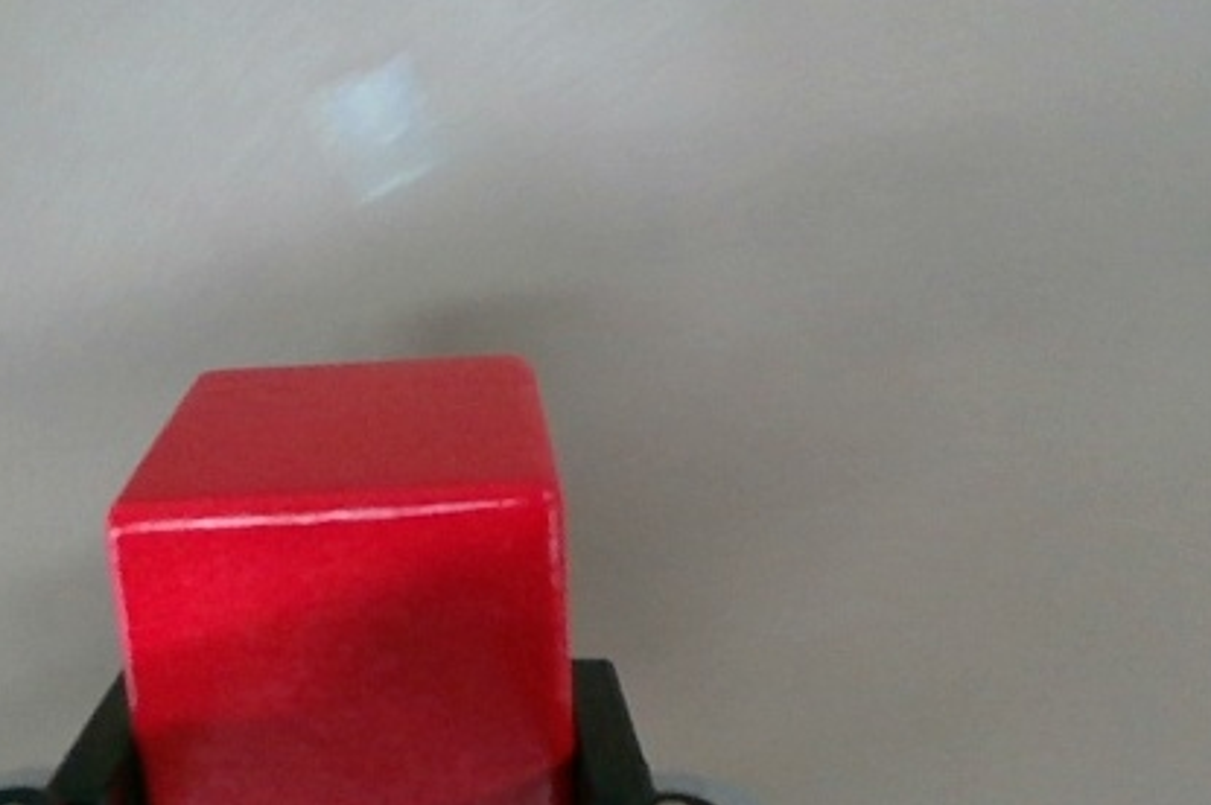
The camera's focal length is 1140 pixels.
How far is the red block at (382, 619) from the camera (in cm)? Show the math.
Real span: about 5.0 cm
Opposite edges: (124, 632), (564, 611)
Span in the image = sqrt((564 - 124)^2 + (632 - 611)^2) = 441 px
Depth = focal length * real span / span in the image = 1140 * 5.0 / 441 = 12.9 cm
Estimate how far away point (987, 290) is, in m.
0.301
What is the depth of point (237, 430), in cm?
14.7
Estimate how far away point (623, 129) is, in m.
0.290
